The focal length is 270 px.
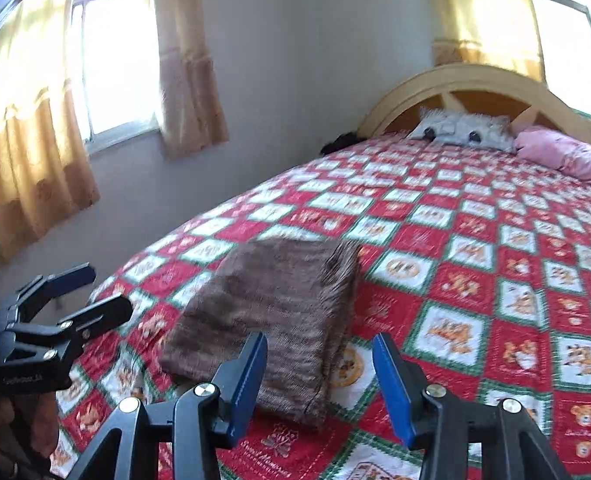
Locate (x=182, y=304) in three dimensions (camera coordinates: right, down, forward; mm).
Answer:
(-170, 91, 366)

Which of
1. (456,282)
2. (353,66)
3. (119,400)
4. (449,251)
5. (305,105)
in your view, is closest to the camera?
(119,400)

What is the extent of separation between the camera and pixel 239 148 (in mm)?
1612

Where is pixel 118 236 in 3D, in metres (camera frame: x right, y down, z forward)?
(-0.898, -0.041, 1.146)

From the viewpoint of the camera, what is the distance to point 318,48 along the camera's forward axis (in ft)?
5.683

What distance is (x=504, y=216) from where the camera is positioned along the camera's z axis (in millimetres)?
457

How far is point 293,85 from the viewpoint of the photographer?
6.065ft

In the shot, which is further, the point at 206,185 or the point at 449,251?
the point at 206,185

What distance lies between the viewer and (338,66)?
1.732m

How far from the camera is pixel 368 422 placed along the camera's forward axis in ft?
0.596

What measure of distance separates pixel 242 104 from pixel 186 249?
135.9cm

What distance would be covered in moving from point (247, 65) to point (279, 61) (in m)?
0.331

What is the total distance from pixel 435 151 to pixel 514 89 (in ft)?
2.850

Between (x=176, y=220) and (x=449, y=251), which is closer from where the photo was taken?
(x=449, y=251)

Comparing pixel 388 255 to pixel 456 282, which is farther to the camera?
pixel 388 255

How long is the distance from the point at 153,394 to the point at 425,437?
292 mm

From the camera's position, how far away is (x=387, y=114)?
1.669 m

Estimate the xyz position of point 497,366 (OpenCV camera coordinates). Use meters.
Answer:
(0.205, 0.124, 0.191)

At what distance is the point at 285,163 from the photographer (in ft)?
6.439

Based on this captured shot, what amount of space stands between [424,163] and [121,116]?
144.8 cm

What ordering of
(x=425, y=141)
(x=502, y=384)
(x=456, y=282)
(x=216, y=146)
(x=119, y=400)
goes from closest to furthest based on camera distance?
(x=502, y=384) < (x=119, y=400) < (x=456, y=282) < (x=425, y=141) < (x=216, y=146)

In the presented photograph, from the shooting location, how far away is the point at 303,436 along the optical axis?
0.181 metres

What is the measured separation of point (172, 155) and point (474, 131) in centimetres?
160.6
